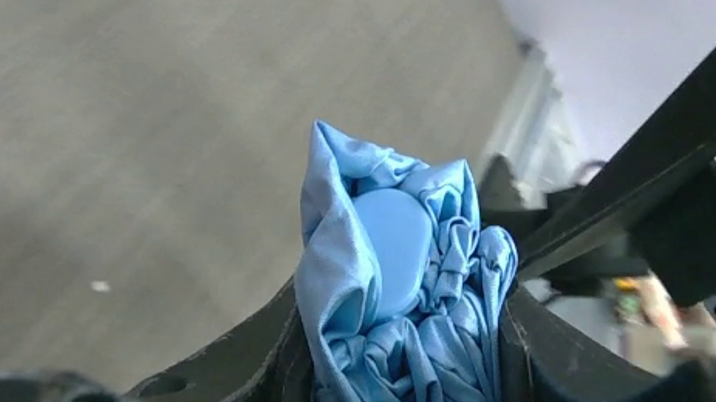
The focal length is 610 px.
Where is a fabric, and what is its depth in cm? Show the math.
Position in the image: (407, 396)
Opposite edges: (308, 339), (497, 343)
Span in pixels = √((497 - 308)² + (343 - 339)²) = 189 px
Real span ≈ 2.7 cm
Distance = focal length × real span / span in pixels = 610 × 2.7 / 189 = 8.7 cm
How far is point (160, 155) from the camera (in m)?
0.295
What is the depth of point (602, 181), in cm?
19.5
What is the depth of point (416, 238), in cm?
11.1
